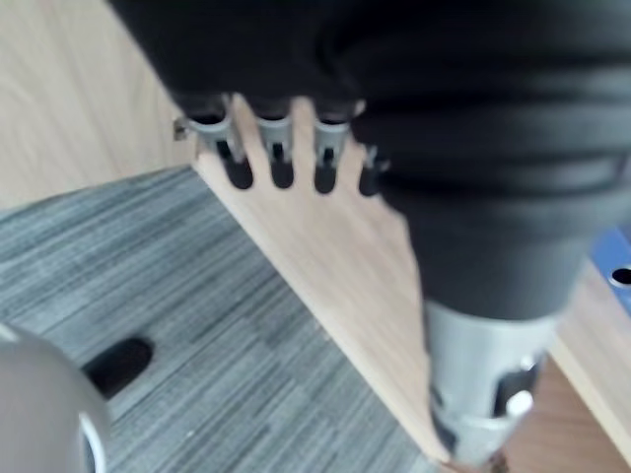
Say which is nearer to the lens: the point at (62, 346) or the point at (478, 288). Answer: point at (478, 288)
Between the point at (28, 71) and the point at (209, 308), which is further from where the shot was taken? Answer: point at (209, 308)
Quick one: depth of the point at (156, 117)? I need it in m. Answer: 0.400
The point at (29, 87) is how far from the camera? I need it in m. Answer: 0.268
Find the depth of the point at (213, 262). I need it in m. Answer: 0.587
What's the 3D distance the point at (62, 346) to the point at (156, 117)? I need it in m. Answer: 0.383
